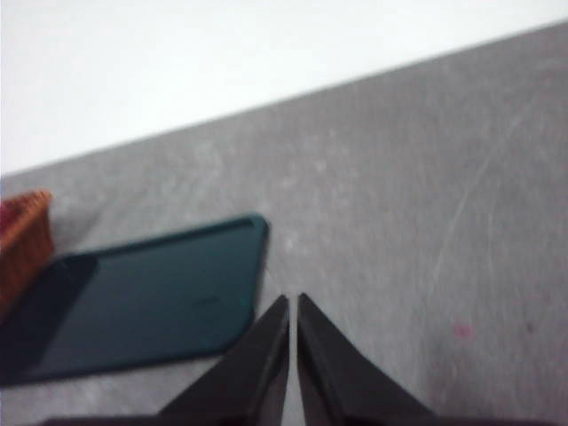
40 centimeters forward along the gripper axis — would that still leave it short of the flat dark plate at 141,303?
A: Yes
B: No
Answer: B
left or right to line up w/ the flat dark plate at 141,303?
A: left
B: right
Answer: A
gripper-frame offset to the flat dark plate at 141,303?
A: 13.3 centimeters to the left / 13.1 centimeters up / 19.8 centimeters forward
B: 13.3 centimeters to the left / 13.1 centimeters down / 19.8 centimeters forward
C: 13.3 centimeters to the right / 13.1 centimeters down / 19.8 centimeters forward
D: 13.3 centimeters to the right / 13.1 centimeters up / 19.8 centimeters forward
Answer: B
